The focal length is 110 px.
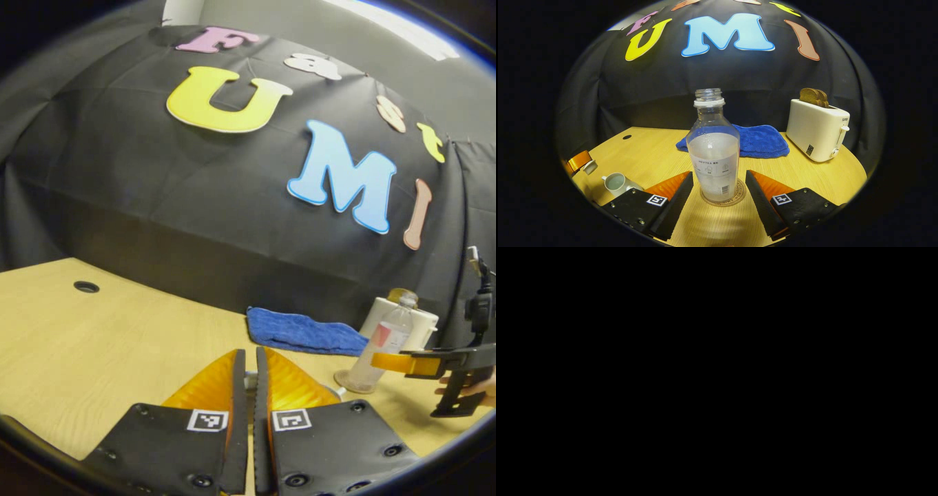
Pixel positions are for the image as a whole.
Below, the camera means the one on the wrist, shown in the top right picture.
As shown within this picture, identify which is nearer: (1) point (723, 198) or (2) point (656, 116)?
(1) point (723, 198)

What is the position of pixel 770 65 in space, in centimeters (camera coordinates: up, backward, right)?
(23.2, -27.7, 16.9)

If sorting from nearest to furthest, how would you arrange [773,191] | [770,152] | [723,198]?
[773,191]
[723,198]
[770,152]

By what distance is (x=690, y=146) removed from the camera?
0.097 metres

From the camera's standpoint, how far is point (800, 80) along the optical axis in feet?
0.919

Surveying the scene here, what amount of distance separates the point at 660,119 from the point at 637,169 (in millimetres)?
304

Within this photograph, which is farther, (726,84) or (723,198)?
(726,84)

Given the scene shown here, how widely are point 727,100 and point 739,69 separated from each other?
0.128 m

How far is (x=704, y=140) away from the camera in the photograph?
0.092 meters

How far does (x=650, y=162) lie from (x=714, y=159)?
0.262m

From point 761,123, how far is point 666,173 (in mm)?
358

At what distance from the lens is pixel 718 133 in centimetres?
9.4

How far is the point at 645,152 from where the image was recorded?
0.301 m

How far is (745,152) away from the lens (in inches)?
10.57

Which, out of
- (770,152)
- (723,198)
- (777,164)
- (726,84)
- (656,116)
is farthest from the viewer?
(656,116)

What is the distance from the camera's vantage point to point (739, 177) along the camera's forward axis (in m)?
0.198

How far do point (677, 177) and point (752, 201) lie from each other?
12.8 cm

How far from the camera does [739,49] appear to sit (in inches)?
10.56

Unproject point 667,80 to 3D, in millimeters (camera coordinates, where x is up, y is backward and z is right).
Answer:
(204, -360, -204)

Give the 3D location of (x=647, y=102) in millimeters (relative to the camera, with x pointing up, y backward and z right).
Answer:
(126, -423, -335)

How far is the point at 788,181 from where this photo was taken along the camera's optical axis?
6.38 inches

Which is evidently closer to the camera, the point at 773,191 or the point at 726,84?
the point at 773,191

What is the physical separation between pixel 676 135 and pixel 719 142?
0.373m
